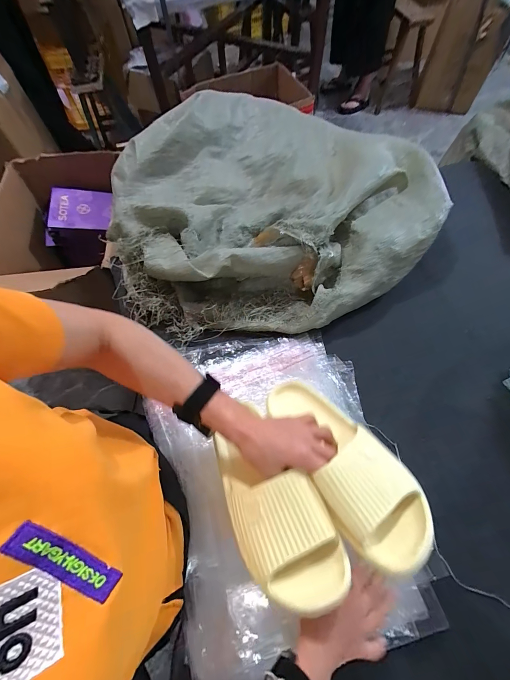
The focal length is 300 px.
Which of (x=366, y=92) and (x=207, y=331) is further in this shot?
(x=366, y=92)

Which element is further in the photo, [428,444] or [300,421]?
[428,444]

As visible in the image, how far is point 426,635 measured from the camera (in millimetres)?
401

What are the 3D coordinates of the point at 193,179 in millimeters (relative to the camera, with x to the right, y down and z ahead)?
(-151, -393, 724)

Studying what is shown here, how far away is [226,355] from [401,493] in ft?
1.173

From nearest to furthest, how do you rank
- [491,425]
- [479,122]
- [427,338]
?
[491,425] → [427,338] → [479,122]

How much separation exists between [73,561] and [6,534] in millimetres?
38

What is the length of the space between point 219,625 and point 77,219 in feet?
4.592

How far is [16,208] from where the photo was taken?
1.325 meters

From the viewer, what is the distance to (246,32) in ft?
5.633

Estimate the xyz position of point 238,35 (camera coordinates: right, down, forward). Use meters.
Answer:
(-0.093, -1.742, 1.693)

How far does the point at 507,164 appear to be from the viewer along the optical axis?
0.754 meters

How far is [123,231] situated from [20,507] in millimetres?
559

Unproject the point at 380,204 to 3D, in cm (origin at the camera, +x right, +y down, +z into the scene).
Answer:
(26.5, -28.6, 62.6)

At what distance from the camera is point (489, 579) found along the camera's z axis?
43.9cm

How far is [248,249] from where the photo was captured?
0.543m

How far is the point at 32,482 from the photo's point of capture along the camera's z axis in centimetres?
15.3

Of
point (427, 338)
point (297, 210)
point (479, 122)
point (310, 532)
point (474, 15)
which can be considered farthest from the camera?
point (474, 15)

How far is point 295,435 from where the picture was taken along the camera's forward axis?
1.158 feet

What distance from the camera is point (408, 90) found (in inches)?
82.48

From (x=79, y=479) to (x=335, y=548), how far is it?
281 mm

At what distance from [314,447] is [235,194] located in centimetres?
66.3

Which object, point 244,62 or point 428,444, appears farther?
point 244,62
